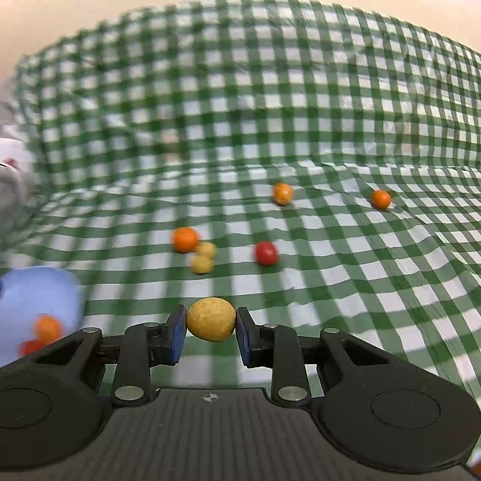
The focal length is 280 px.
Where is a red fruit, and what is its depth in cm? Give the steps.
Location: (266, 252)
Opposite edges: (266, 241), (266, 265)
Size in the image = 265 - 241 = 24 px
Physical size: about 3.2 cm
Depth = focal length * physical size / size in the image = 280 * 3.2 / 24 = 37.3 cm
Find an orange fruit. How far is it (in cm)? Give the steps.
Location: (186, 238)
Opposite edges: (172, 242), (198, 237)
Size in the image = sqrt((198 - 172)^2 + (242 - 237)^2) = 26 px
Physical size: about 3.9 cm
Depth = focal length * physical size / size in the image = 280 * 3.9 / 26 = 42.0 cm
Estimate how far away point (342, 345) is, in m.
0.080
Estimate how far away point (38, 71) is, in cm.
51.0
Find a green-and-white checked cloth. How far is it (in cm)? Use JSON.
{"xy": [159, 121], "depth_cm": 58.3}
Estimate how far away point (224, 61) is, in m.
0.521
